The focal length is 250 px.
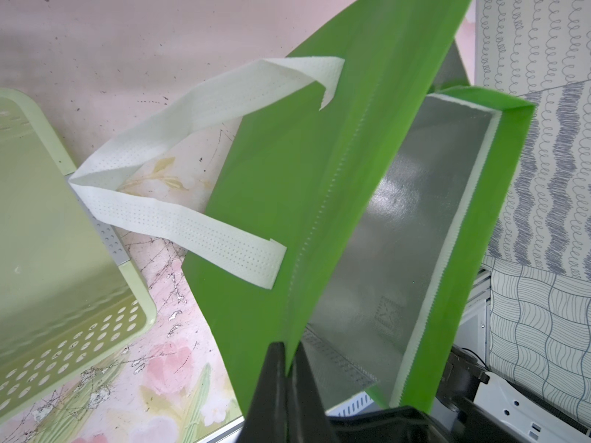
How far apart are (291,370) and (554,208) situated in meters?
0.686

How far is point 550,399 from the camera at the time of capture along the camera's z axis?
59.8cm

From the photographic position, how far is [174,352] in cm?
32.7

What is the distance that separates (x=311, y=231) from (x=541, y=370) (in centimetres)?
81.3

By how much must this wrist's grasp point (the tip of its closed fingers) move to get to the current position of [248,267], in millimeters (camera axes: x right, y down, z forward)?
(-20, -27, 28)

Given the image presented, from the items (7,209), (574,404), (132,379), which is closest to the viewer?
(7,209)

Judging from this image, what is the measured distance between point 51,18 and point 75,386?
36.8 cm

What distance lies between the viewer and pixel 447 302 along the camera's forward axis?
20.3 cm

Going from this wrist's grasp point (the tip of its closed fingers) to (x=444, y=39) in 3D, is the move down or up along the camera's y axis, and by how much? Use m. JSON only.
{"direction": "up", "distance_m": 0.104}

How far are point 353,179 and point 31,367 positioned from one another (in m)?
0.342

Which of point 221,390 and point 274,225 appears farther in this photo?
point 221,390

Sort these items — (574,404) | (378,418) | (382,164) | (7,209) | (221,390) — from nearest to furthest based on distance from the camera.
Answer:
(382,164) → (378,418) → (7,209) → (221,390) → (574,404)

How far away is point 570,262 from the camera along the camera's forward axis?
1.704ft

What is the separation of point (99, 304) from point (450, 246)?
36.5cm

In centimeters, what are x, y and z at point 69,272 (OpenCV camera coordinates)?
(-24.7, 5.2, 26.1)

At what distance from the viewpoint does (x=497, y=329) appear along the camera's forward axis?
66.9 cm

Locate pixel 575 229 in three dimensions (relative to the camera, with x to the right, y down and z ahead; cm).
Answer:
(53.8, 1.4, 50.3)

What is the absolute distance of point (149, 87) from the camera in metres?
0.270

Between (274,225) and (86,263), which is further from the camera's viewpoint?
(86,263)

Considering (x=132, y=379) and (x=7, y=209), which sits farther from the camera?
(x=132, y=379)

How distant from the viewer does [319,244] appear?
94mm

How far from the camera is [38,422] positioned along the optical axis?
0.269 metres

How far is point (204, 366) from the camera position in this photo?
0.348m

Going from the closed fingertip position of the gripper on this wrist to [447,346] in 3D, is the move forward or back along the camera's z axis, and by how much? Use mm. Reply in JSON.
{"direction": "forward", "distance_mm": 101}

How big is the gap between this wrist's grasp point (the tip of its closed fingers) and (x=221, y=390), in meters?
0.344

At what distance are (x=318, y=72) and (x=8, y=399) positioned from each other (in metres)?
0.343

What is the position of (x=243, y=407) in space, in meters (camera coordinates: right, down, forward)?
(-0.024, 0.079, 0.114)
